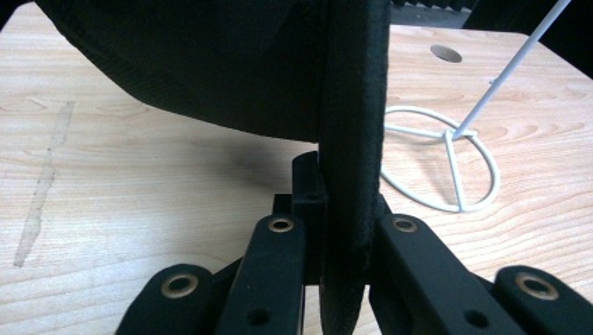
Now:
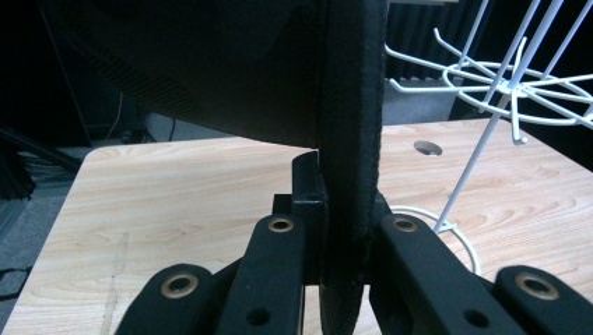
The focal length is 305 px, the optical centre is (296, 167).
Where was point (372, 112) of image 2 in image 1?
on the gripper
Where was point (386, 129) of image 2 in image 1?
[401, 28]
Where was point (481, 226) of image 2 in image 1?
[502, 138]
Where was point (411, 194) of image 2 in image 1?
[426, 98]
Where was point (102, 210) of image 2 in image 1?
[38, 72]
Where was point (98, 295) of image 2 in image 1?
[28, 168]
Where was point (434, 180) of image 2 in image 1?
[452, 87]
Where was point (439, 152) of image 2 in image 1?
[459, 59]
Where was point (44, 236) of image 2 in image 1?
out of view
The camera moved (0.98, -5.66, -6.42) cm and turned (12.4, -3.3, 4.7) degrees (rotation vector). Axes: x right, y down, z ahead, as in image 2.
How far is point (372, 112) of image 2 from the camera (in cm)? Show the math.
Match in image 1: it moves with the camera, so can't triangulate
Depth by eye ≈ 6.2 cm
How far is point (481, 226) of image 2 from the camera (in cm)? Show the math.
Match in image 1: (502, 138)
Lens distortion: small
Without the rotation = (502, 138) rotated by (-12.4, 3.3, -4.7) degrees = (527, 186)
Parallax in x = 527 − 481 = 46 px
Pixels from centre = 527 − 296 = 231 px
Depth = (focal length × move right − pixels from centre × move ahead) / parallax = (305 × 0.98 − 231 × (-6.42)) / 46 = (298.9 − (-1483.02)) / 46 = 1781.92 / 46 = 38.7 cm
